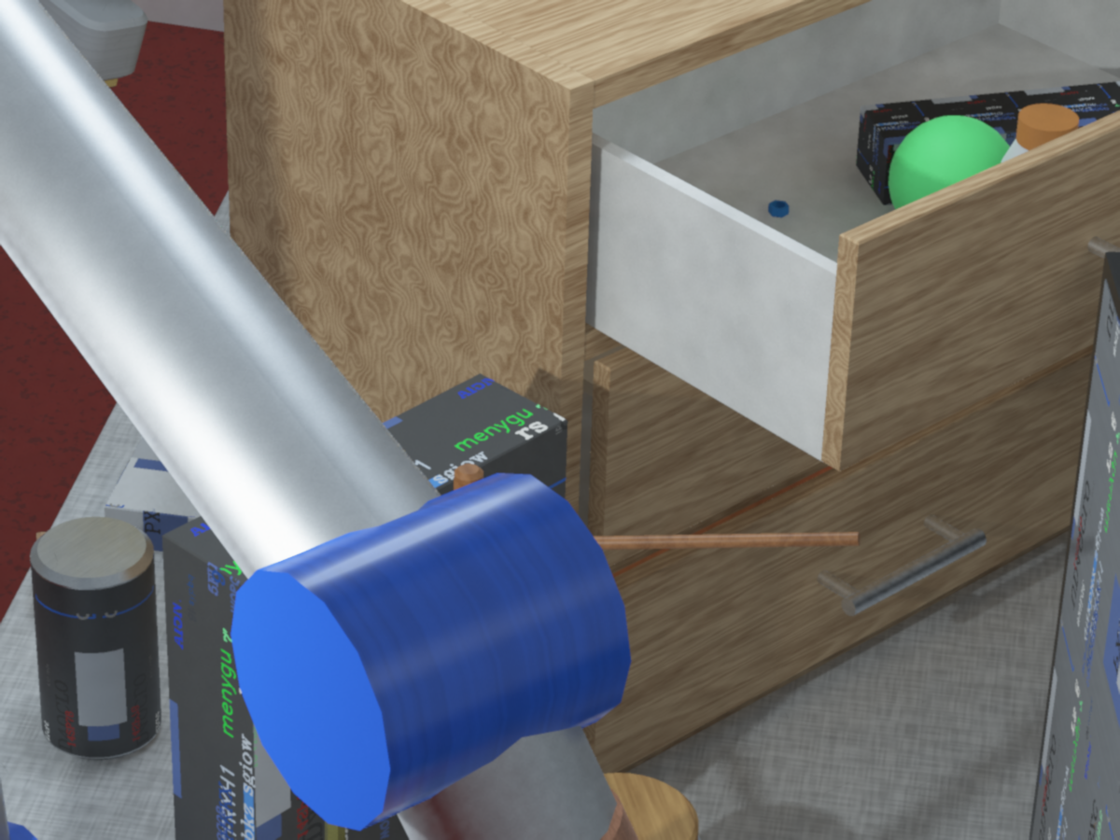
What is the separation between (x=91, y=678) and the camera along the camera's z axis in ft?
5.969

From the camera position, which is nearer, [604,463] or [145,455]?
[604,463]

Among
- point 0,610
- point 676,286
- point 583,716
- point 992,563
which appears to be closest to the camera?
point 583,716

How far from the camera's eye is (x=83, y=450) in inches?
146.91

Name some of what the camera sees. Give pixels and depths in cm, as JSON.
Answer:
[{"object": "can", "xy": [96, 637], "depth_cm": 180.5}]

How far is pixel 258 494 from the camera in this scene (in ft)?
3.299

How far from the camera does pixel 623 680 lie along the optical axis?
99.0 centimetres

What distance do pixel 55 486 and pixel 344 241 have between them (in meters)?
1.946

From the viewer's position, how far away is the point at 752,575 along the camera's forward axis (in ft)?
6.036

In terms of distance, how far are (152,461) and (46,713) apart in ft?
0.810

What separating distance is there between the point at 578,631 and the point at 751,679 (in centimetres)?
92.1

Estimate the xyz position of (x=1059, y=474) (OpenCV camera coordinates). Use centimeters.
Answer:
(29.8, 3.3, 201.3)

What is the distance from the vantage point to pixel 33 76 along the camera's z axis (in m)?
1.133

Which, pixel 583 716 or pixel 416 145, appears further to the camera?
pixel 416 145

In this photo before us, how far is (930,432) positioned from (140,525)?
47.5 centimetres

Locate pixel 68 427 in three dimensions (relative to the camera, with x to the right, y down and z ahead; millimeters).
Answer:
(-548, 8, 3771)

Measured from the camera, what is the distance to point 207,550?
4.914 ft

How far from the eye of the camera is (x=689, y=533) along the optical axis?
1804 millimetres
